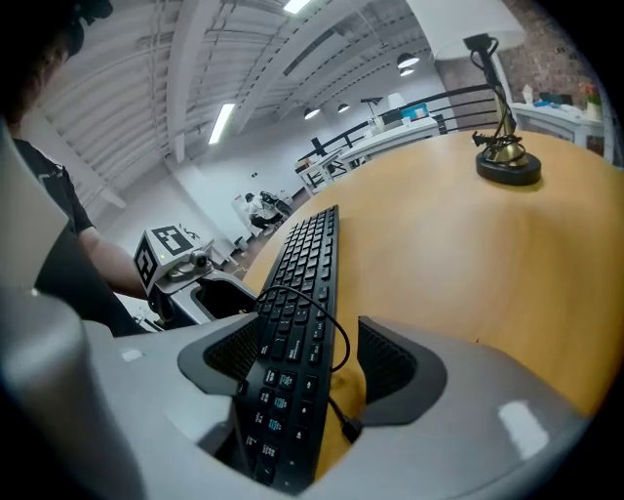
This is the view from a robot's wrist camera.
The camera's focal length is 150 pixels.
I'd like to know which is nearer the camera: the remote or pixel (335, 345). The camera can't see the remote from here.
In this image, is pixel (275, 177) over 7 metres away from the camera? No
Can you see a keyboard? Yes
